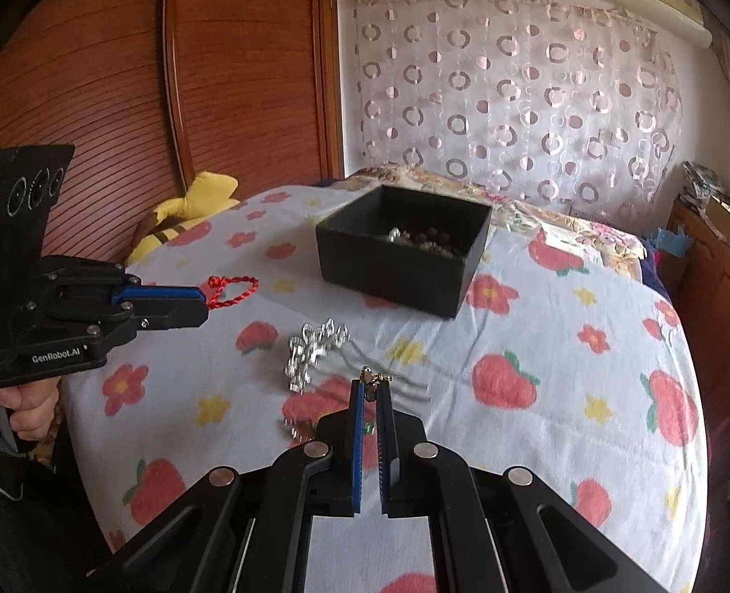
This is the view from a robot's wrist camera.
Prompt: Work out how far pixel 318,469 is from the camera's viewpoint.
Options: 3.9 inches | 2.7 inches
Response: 2.7 inches

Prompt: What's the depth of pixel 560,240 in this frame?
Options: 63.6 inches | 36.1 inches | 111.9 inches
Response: 36.1 inches

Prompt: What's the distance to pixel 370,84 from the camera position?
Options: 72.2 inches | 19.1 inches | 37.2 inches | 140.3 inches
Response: 72.2 inches

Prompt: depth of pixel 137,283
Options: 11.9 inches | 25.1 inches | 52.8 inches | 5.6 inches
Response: 5.6 inches

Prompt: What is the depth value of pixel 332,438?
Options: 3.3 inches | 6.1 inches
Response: 3.3 inches

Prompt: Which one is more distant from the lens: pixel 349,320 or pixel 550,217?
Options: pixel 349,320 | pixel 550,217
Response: pixel 550,217

